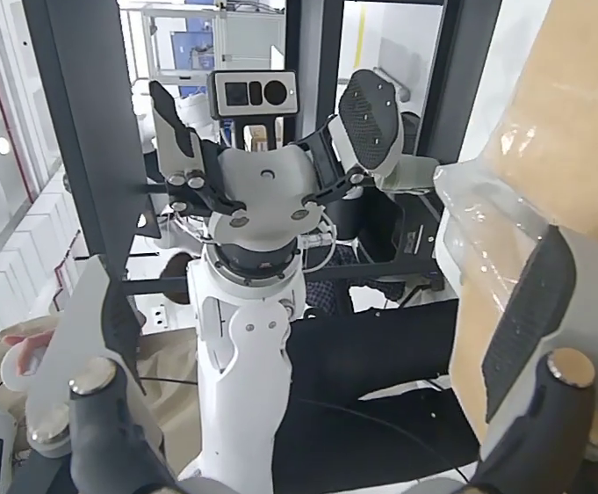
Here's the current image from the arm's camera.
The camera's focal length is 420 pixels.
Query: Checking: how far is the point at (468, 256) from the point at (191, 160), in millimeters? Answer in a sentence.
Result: The distance of the point at (468, 256) from the point at (191, 160) is about 144 mm.
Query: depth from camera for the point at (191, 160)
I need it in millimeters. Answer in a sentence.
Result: Measured from the camera, the point at (191, 160) is 220 mm away.
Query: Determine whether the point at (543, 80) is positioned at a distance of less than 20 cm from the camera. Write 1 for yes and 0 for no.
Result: 1
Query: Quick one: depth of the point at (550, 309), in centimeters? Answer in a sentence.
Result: The point at (550, 309) is at a depth of 7.7 cm.
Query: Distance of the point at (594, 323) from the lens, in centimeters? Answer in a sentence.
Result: The point at (594, 323) is at a depth of 7.3 cm.
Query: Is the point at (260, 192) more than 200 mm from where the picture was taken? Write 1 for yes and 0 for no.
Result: 1
